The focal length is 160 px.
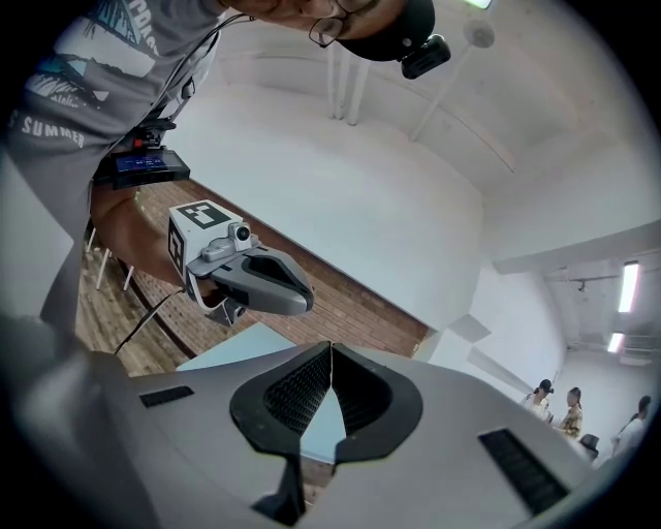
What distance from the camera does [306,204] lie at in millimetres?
1116

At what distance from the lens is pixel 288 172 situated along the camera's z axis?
1.144 m

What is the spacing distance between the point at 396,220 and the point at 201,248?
4.082 feet

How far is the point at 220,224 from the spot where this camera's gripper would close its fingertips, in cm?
16.9

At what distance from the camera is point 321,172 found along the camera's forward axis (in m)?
1.160

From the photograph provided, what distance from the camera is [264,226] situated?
120.9cm

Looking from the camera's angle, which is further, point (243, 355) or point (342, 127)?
point (342, 127)

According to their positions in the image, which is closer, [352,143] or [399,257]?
[399,257]

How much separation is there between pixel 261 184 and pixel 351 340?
143.8cm

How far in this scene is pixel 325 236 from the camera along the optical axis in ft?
3.588

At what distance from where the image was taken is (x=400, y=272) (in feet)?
3.605

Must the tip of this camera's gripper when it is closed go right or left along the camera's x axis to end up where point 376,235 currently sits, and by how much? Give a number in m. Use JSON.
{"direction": "right", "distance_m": 0.342}

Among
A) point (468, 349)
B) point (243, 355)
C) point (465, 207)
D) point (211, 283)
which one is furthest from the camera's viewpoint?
point (465, 207)

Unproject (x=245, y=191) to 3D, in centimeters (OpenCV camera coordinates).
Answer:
(-69.7, -61.2, 110.5)

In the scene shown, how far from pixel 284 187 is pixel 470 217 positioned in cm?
176.5

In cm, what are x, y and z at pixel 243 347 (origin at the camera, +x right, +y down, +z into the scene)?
(-45.9, 42.1, 70.1)

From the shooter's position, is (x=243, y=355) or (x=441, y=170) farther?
(x=441, y=170)

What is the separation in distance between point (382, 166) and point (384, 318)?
130.0 cm

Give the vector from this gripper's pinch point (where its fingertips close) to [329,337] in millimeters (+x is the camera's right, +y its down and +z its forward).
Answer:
(-2, 489, 1038)

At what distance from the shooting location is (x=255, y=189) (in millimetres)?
1111

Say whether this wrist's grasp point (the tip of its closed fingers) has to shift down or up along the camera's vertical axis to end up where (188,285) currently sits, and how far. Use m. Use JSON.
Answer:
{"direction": "up", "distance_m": 0.032}

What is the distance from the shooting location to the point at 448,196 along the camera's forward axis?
1.224 metres

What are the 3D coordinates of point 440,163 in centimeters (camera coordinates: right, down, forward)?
(115.1, -109.0, 127.3)

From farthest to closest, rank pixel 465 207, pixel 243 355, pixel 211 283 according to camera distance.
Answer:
pixel 465 207
pixel 243 355
pixel 211 283

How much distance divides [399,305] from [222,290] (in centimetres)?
113.1

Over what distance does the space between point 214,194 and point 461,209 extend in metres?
2.387

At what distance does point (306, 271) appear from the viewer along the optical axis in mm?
1191
